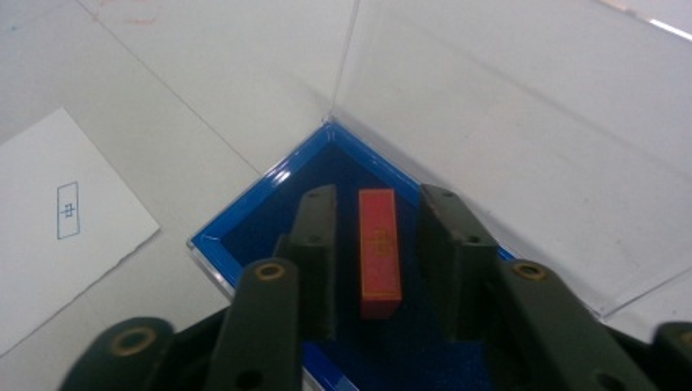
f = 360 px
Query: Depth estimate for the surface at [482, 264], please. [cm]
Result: About 7.3 centimetres.
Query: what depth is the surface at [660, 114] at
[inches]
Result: About 7.2 inches.
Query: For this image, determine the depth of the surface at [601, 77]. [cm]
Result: About 19.4 centimetres.
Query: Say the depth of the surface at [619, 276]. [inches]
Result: About 5.8 inches.
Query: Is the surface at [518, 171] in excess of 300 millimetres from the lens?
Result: No.
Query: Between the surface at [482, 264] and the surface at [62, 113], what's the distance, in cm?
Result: About 23.4 centimetres.
